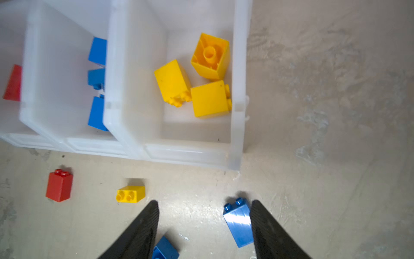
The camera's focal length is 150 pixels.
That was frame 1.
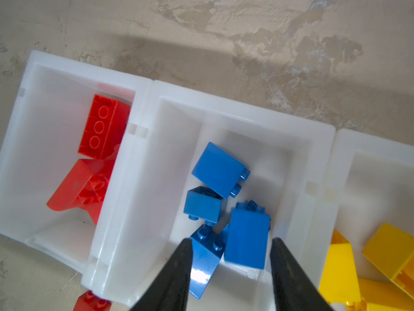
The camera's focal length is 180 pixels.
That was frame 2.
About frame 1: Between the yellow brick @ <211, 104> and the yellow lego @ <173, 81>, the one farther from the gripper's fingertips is the yellow lego.
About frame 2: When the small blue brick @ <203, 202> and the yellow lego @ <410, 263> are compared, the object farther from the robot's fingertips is the yellow lego.
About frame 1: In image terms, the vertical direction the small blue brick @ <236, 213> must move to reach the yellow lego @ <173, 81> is up.
